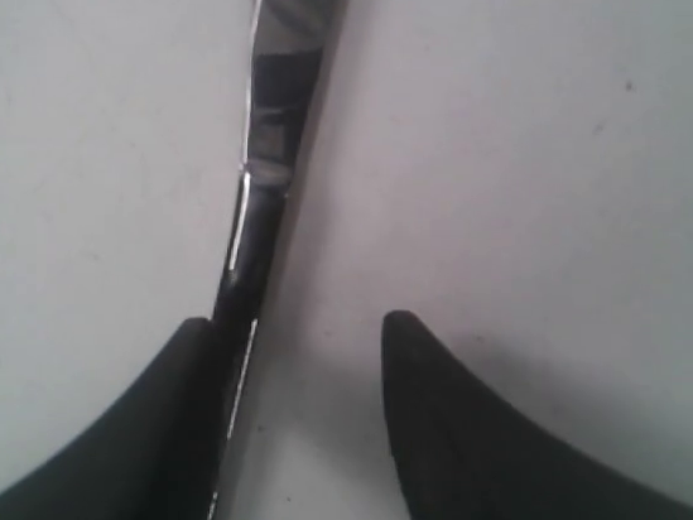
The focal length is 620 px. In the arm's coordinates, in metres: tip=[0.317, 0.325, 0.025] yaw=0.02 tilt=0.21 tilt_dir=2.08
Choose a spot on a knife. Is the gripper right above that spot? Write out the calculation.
Knife: pixel (270, 144)
Where the gripper would land: (290, 370)
Offset right in the image ~ -0.005 m
Offset up in the image ~ 0.049 m
Image right, in the arm's axes = (cos(yaw), sin(yaw)) = (cos(0.02), sin(0.02)) = (1.000, 0.020)
Image up, in the arm's axes = (-sin(yaw), cos(yaw)) = (-0.020, 1.000)
Move = offset right * image right + offset up * image up = -0.005 * (1.000, 0.020) + 0.049 * (-0.020, 1.000) = (-0.006, 0.049) m
Goal = tip + move = (0.317, 0.325) + (-0.006, 0.049) = (0.311, 0.374) m
Length of the move = sqrt((-0.006)**2 + 0.049**2) = 0.049 m
Lined up (within 0.02 m)? 0.049 >= 0.02, so no
